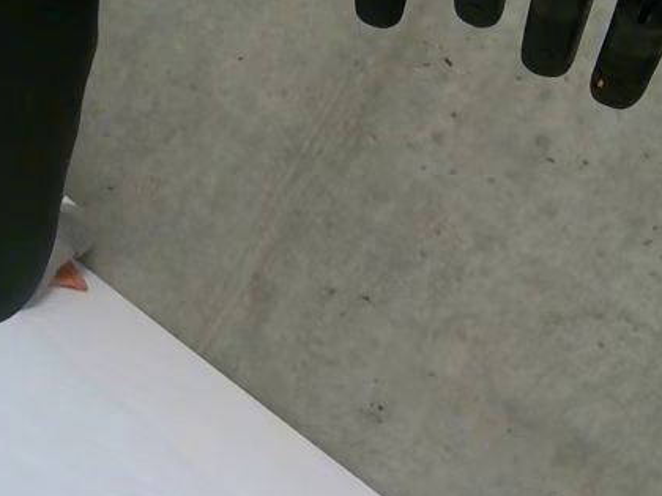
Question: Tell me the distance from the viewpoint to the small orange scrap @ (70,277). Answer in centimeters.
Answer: 72.4 cm.

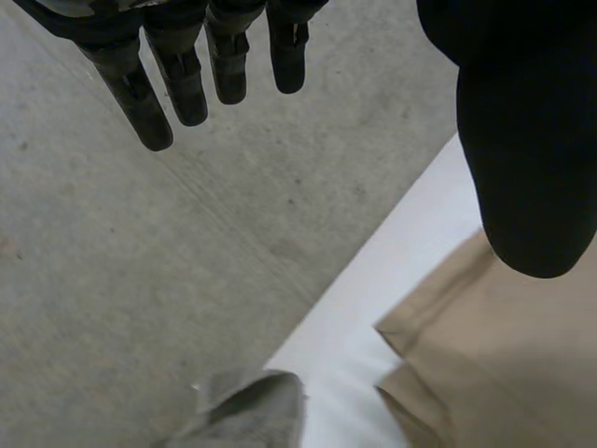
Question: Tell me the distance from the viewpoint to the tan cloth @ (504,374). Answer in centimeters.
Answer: 23.5 cm.

